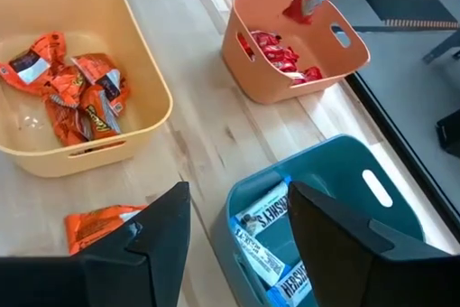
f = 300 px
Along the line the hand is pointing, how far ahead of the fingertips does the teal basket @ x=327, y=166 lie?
Approximately 23.8 centimetres.

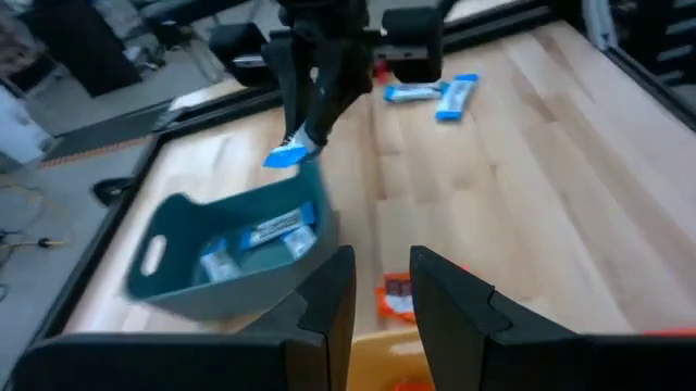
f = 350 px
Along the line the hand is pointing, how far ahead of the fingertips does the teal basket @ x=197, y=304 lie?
Approximately 17.4 centimetres.

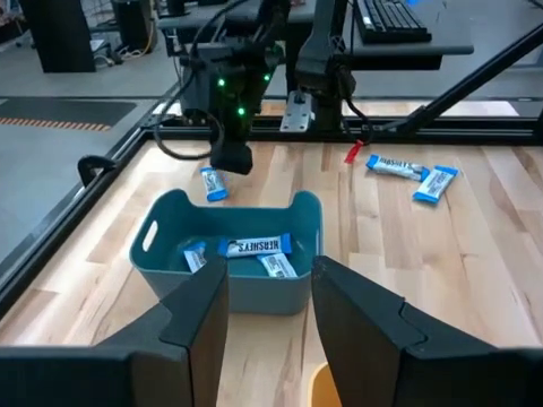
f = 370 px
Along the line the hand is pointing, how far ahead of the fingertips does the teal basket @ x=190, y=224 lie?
Approximately 35.9 centimetres.

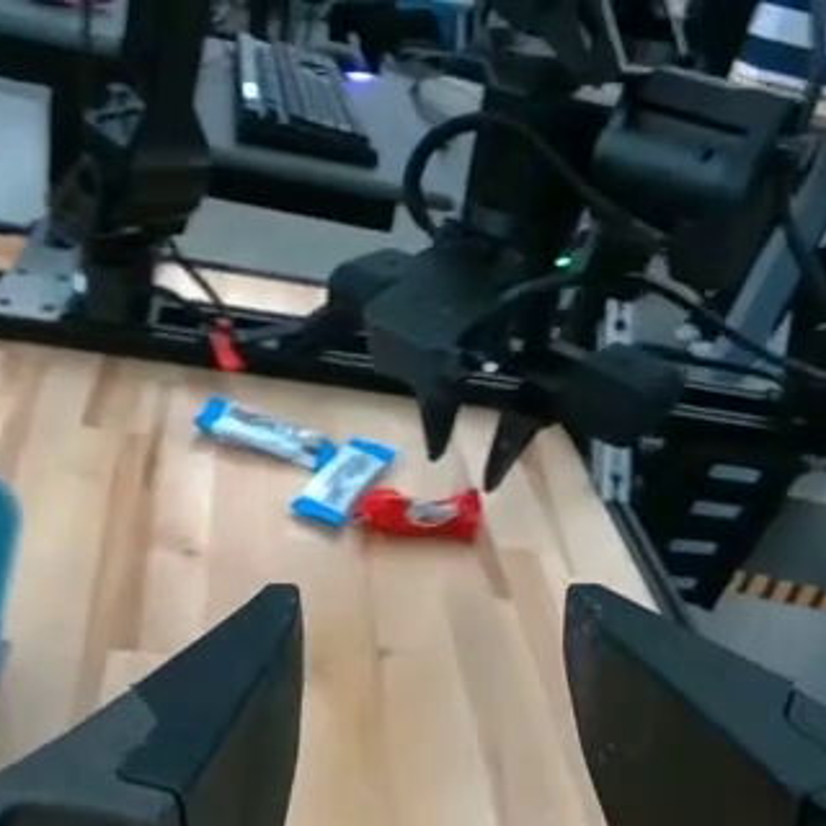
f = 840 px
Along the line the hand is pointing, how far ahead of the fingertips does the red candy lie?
Approximately 36.9 centimetres.

